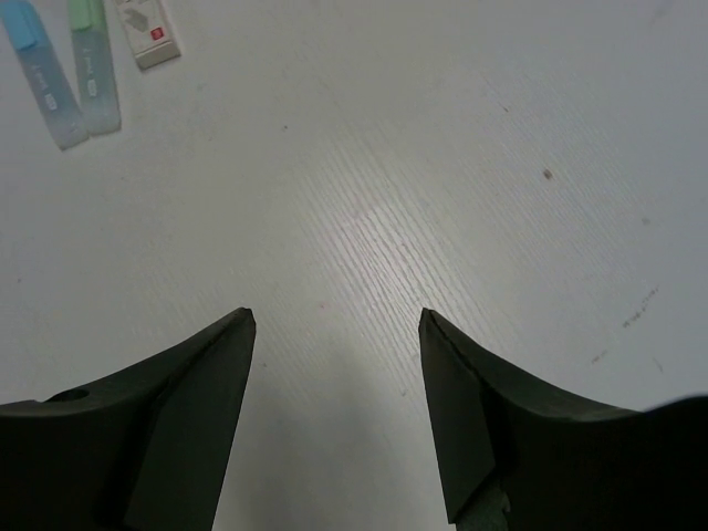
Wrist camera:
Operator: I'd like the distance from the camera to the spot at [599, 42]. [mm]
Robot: The depth is 319 mm.
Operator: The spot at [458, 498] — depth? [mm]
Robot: Close to 98 mm.
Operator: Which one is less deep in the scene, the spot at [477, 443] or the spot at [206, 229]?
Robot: The spot at [477, 443] is closer.
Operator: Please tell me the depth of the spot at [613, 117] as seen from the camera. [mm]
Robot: Its depth is about 308 mm.
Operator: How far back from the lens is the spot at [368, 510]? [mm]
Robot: It's roughly 262 mm from the lens.
